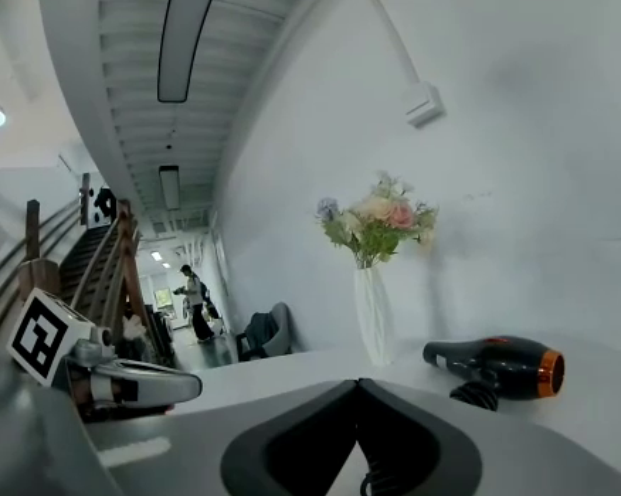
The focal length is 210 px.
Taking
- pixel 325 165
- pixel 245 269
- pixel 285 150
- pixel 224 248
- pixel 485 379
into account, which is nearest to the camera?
pixel 485 379

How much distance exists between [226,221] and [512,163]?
9.343 ft

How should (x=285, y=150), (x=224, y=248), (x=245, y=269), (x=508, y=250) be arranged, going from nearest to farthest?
(x=508, y=250)
(x=285, y=150)
(x=245, y=269)
(x=224, y=248)

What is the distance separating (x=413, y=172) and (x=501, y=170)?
0.224 metres

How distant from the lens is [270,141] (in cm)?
129.1

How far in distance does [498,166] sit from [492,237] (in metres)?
0.154

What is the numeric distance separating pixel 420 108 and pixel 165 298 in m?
5.460

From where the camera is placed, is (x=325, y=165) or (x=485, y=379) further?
(x=325, y=165)

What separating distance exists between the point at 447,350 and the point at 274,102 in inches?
58.00

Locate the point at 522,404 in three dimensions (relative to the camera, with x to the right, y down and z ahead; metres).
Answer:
(0.263, 0.198, 0.142)

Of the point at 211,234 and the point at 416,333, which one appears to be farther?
the point at 211,234

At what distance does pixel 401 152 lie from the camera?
53.7 cm

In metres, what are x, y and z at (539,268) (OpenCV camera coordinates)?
(0.439, 0.024, 0.269)

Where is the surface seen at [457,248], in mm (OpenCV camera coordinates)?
(341, -7, 428)

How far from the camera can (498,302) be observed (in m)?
0.343

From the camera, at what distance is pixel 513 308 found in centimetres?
31.2

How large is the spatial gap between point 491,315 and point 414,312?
0.222m

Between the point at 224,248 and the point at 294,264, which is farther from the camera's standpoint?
the point at 224,248

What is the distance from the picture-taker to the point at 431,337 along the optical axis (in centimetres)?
49.7

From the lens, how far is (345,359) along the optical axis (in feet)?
1.521

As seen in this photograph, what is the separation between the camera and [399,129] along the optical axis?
0.535 meters

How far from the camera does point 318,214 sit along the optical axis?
44.4 cm

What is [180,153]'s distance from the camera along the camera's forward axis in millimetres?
2432
